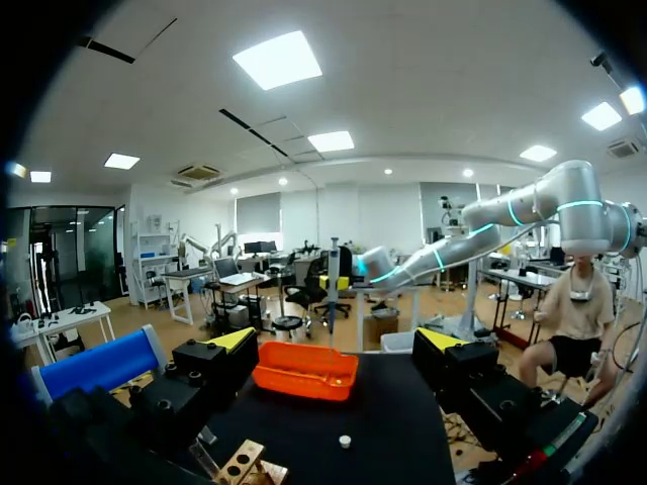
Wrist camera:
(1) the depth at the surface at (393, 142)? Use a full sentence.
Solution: The distance from the camera to the surface at (393, 142) is 2.96 meters.
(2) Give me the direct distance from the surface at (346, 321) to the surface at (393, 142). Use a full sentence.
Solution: The distance of the surface at (346, 321) from the surface at (393, 142) is about 2.79 meters.
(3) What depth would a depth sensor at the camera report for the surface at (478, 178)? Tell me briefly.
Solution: The depth of the surface at (478, 178) is 4.01 meters.
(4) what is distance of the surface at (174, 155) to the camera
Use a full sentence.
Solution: From where the picture was taken, the surface at (174, 155) is about 2.40 meters away.
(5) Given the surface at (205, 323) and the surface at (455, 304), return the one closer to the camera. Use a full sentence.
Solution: Between the surface at (205, 323) and the surface at (455, 304), the one closer to the camera is the surface at (205, 323).
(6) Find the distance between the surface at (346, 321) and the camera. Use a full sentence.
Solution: The range from the camera to the surface at (346, 321) is 2.86 meters.
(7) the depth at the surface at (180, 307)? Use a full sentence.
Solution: Looking through the camera, the surface at (180, 307) is about 2.93 meters away.
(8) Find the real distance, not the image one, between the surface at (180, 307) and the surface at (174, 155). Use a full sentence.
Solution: distance from the surface at (180, 307) to the surface at (174, 155) is roughly 2.54 meters
